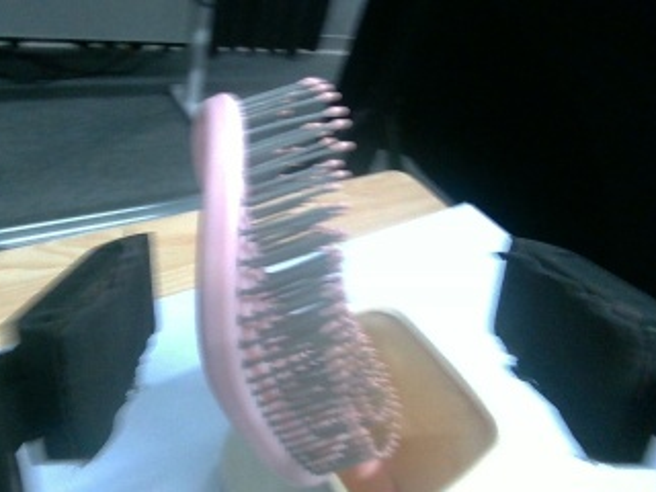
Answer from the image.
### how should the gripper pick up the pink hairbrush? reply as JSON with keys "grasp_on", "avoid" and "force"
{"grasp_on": "the smooth pink body", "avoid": "pressing on the bristle tips, which can bend", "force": "gentle but firm"}

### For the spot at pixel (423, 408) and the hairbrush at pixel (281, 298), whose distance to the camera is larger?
The spot at pixel (423, 408)

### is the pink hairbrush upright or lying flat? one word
Upright

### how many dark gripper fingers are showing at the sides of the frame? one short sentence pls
Two dark gripper fingers are showing, one on each side.

